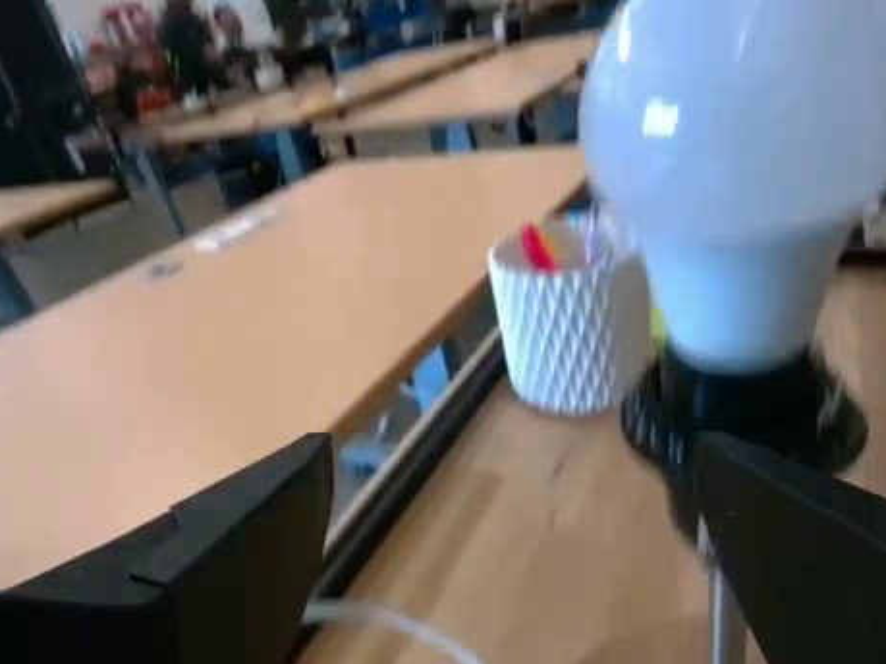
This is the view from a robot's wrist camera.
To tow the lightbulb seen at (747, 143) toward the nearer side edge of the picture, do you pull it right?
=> yes
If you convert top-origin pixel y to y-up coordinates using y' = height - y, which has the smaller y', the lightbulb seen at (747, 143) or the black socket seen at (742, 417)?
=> the black socket
